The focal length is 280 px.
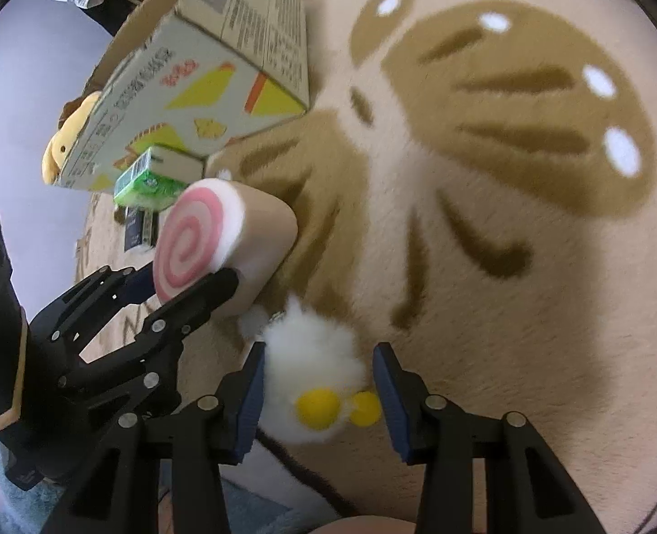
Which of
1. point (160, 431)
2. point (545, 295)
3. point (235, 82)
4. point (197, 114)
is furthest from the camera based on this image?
point (197, 114)

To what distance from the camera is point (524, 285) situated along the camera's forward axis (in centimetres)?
9.6

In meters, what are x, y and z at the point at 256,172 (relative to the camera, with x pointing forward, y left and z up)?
(0.174, 0.048, 0.063)

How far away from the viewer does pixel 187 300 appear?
0.377 ft

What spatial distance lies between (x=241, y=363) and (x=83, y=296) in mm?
115

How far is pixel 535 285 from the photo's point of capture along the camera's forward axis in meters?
0.09

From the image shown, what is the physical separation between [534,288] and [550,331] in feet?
0.07

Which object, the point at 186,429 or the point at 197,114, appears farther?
the point at 197,114

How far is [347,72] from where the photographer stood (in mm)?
146

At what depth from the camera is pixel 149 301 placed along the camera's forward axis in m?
0.23

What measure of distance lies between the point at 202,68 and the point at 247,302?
130 millimetres

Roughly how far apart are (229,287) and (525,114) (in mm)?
170

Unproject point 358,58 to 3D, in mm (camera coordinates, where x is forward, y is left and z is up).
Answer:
(143, -20, 135)

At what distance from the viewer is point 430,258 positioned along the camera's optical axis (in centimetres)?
11.8

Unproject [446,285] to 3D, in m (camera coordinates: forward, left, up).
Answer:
(0.113, -0.051, -0.007)

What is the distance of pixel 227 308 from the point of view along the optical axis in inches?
5.72

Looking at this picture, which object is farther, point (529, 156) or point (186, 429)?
point (529, 156)

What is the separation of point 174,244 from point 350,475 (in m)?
0.16

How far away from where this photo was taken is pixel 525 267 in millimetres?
96

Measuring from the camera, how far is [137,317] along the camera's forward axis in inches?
9.66

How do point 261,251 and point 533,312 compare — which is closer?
point 533,312

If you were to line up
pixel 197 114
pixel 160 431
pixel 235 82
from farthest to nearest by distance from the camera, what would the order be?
pixel 197 114 > pixel 235 82 > pixel 160 431

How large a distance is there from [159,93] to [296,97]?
0.262 feet
